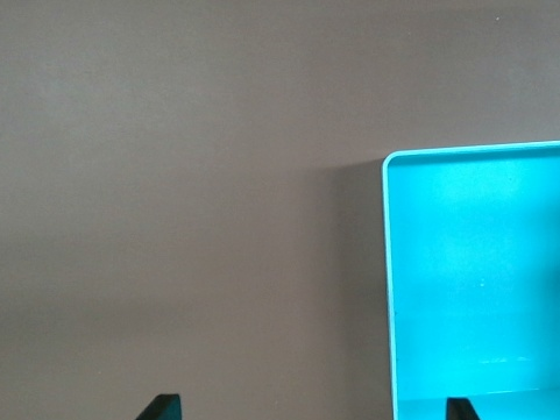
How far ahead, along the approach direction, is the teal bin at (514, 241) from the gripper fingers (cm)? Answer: 35.8
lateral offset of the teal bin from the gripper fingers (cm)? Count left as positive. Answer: -20.6
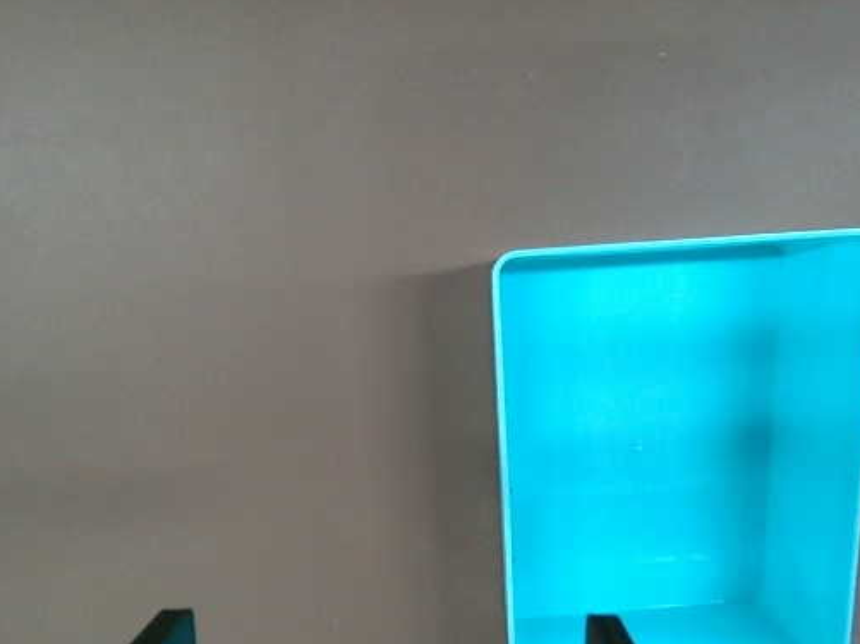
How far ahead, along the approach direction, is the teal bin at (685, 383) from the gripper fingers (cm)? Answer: 35.8
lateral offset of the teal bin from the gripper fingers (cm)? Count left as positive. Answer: -20.6
